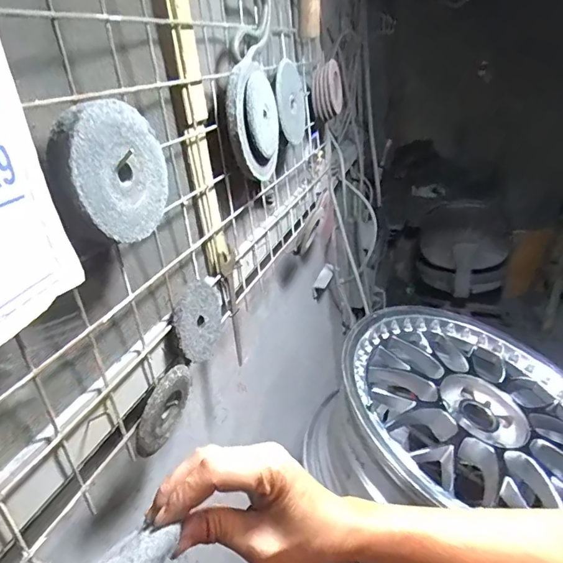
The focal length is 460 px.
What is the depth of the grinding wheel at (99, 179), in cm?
33.6
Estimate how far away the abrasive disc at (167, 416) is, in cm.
43.8
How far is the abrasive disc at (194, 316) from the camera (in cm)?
48.8
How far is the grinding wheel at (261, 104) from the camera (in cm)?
56.7
